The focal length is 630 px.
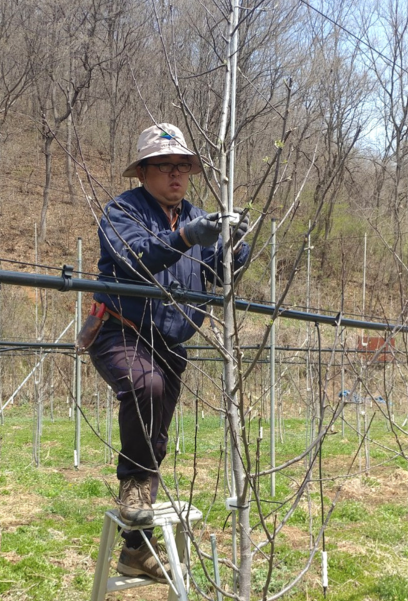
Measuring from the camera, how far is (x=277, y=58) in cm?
1781

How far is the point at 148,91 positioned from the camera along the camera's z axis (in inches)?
818

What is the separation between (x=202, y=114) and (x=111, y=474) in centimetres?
467

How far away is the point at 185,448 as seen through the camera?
8938 mm

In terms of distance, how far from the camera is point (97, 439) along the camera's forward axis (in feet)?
32.3

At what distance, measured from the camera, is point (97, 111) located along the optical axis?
26781 mm

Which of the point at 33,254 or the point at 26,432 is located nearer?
the point at 26,432

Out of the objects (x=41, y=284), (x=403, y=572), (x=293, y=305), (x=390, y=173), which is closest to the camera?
(x=293, y=305)

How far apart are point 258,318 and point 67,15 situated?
10.7 meters

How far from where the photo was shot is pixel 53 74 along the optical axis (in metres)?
20.4

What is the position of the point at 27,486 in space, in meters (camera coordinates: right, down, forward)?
(-1.64, 1.73, 5.83)

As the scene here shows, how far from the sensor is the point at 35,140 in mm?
26562

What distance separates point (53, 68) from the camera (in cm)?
1988

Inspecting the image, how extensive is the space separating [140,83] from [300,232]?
24.0 ft

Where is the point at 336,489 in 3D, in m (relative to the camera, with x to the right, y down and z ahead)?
(1.20, 1.71, 5.70)

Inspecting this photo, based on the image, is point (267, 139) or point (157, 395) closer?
point (157, 395)

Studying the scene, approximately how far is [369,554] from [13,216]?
19131 millimetres

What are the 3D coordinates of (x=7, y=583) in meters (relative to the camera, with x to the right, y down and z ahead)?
(-1.03, 1.48, 3.29)

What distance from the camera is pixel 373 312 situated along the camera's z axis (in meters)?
4.40

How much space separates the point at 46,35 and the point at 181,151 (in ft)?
60.2

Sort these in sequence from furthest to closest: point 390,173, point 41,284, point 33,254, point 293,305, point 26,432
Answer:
point 390,173, point 33,254, point 26,432, point 41,284, point 293,305

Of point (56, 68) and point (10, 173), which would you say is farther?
point (10, 173)

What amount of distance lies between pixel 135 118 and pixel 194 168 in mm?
21061
